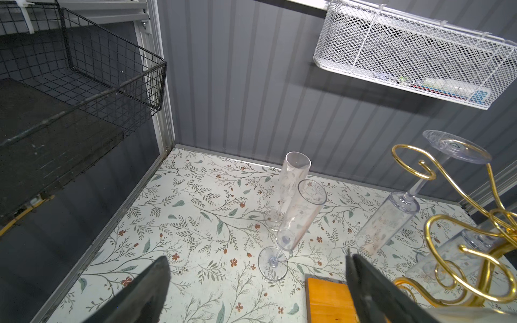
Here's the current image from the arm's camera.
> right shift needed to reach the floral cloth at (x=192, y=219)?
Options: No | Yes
No
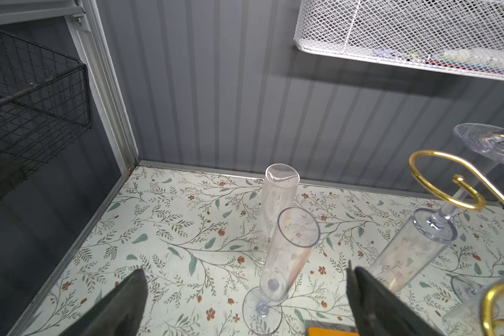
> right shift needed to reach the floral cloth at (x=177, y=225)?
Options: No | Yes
No
